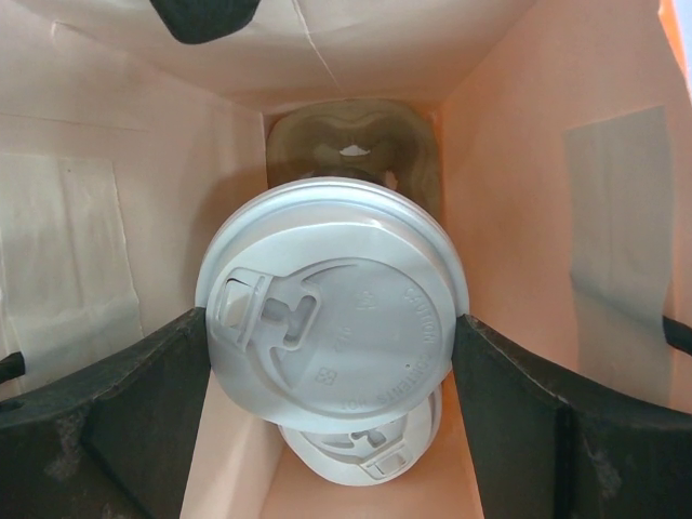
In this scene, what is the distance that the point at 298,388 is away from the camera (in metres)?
0.147

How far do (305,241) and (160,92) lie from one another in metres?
0.085

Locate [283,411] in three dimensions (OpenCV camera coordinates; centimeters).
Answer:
(-2.0, 4.9, 14.8)

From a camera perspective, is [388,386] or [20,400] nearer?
[20,400]

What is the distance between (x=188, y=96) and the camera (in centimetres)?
18.2

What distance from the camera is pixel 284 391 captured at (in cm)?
14.7

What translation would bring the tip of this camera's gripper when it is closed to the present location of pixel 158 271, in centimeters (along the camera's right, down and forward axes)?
(-6.0, -1.6, 1.2)

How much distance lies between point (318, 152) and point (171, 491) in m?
0.171

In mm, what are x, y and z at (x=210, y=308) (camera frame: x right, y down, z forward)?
(-39, 14, 134)

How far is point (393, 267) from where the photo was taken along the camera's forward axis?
0.135 m

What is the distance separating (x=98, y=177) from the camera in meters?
0.139

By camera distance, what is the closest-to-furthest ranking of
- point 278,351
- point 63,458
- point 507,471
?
point 63,458 < point 507,471 < point 278,351

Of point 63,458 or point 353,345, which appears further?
point 353,345

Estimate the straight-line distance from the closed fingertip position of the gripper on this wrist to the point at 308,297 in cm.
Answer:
1.6

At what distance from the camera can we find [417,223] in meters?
0.138

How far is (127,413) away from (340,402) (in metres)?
0.076

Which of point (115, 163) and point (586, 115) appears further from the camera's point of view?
point (115, 163)

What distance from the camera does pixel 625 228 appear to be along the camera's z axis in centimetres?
10.9

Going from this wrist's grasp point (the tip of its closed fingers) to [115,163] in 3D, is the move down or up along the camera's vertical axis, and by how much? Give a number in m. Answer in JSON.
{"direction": "up", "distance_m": 0.050}

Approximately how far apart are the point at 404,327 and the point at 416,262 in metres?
0.021

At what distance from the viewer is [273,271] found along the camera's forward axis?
0.132 metres

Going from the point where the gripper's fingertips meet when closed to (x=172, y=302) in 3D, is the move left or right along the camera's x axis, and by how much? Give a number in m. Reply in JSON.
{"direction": "left", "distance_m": 0.057}

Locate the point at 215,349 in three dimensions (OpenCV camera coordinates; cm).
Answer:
(-3.9, 2.7, 14.0)

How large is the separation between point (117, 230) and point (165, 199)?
2.9cm

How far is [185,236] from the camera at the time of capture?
0.588 ft

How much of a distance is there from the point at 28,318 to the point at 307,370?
0.248 feet

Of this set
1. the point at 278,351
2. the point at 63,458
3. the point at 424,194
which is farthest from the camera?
the point at 424,194
